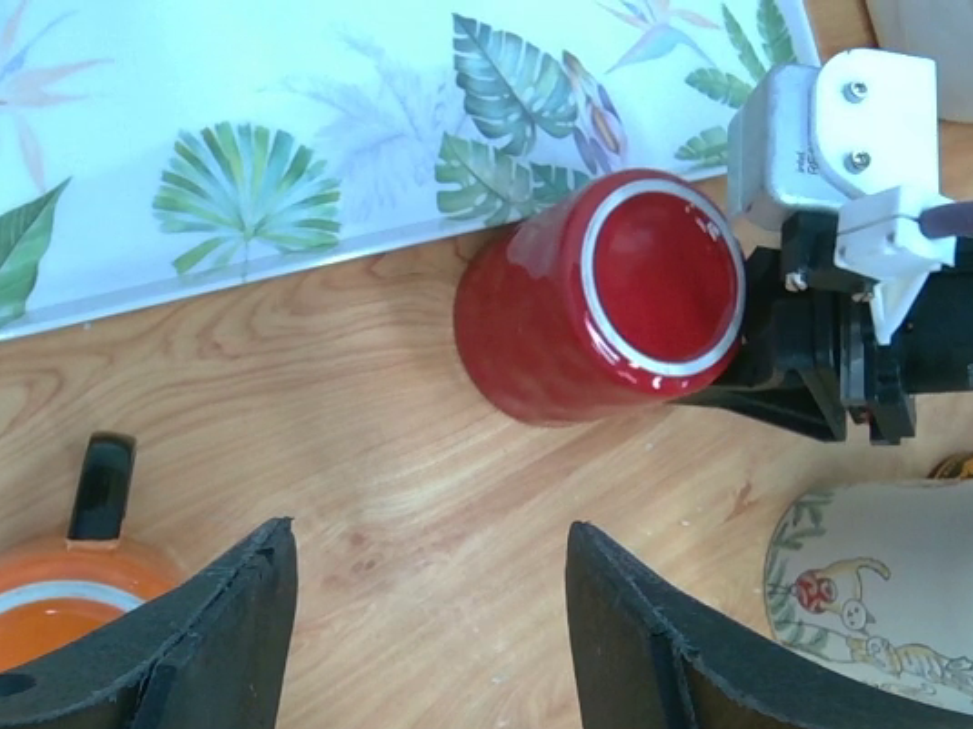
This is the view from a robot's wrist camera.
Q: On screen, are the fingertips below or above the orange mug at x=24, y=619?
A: The fingertips appear above the orange mug at x=24, y=619 in the frame.
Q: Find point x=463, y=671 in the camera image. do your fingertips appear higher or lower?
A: The fingertips are higher in the camera image.
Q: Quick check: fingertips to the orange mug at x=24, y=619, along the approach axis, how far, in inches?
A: About 0.3 in along the axis.
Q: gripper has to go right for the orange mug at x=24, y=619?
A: no
